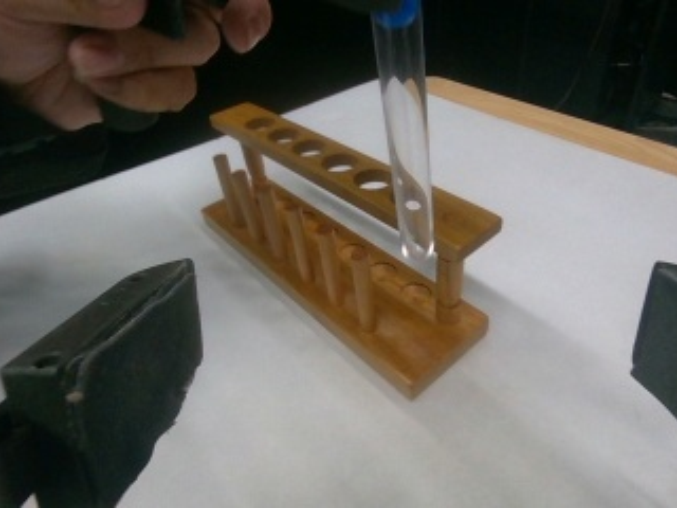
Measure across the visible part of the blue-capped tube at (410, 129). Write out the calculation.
Real span ~ 1.2 cm
Opposite edges: (387, 131), (425, 129)
Span in pixels = sqrt((425 - 387)**2 + (131 - 129)**2) = 38 px
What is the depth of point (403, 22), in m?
0.124
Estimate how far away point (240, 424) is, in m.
0.243
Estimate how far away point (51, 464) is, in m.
0.059
